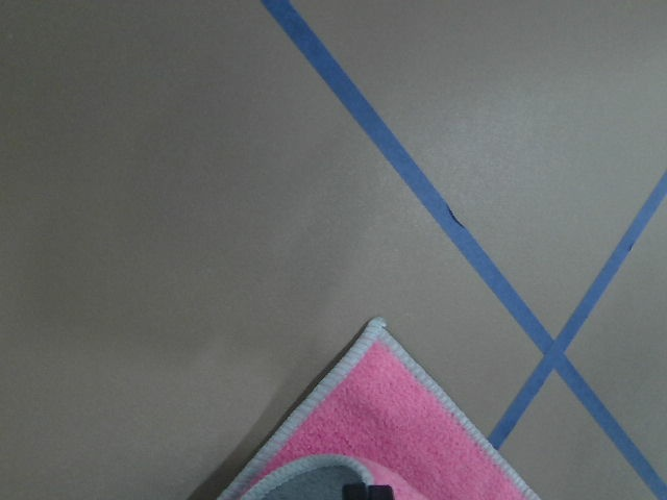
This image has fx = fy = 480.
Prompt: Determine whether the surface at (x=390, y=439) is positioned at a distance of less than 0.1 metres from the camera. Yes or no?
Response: no

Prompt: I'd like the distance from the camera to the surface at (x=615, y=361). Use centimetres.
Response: About 27.7 centimetres from the camera.

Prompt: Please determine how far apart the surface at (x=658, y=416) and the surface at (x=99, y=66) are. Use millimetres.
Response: Around 348 millimetres, point to point.

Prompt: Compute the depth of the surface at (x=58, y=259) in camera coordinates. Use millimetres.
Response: 166 millimetres or so.

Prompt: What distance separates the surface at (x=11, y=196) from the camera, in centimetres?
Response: It's roughly 16.0 centimetres from the lens.

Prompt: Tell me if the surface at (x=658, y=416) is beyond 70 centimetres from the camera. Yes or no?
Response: no

